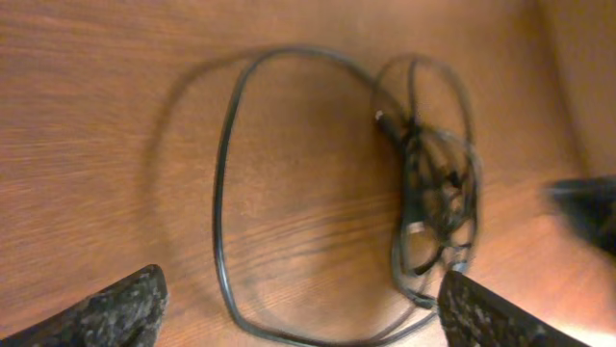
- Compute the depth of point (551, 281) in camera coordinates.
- 20.4 inches
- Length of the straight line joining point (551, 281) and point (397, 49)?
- 18.4 inches
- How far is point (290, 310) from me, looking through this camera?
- 9.6 inches
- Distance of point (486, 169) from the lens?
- 18.0 inches
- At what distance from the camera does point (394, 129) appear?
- 13.7 inches
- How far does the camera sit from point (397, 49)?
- 15.2 inches
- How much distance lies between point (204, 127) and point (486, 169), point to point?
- 16.1 inches
